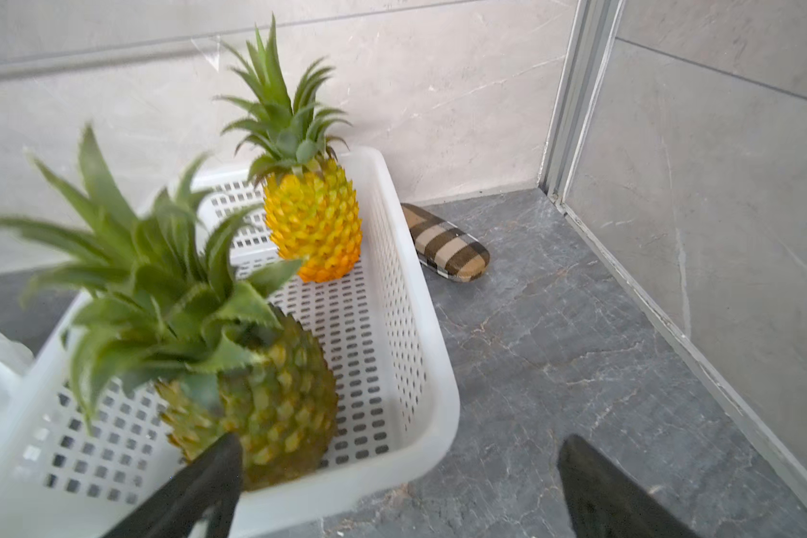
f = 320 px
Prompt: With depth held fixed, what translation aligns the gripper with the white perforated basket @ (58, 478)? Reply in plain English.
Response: Adjust 0.214 metres to the left and 0.111 metres down.

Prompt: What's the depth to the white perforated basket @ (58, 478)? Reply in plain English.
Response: The white perforated basket @ (58, 478) sits about 0.198 metres away.

